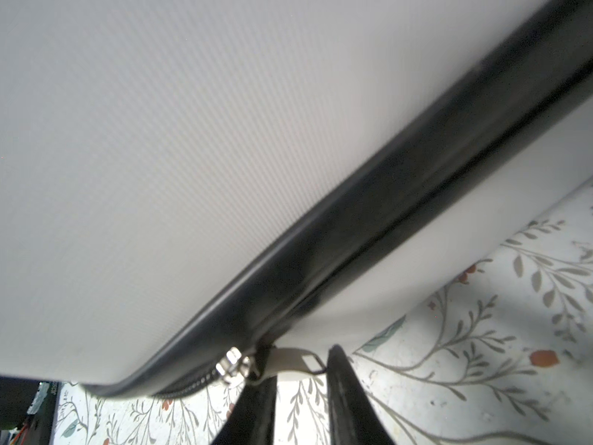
### farther from camera: pixel column 278, row 415 or pixel column 449, row 315?
Pixel column 278, row 415 is the more distant one.

### Need the closer of pixel column 512, row 321 and pixel column 342, row 35 to the camera.
The closer one is pixel column 342, row 35.

### Depth comparison between pixel column 563, row 374 and pixel column 184, row 242: which is farther?
Pixel column 563, row 374 is the more distant one.

### Say the depth of pixel column 493, row 426.
About 10.8 cm from the camera.

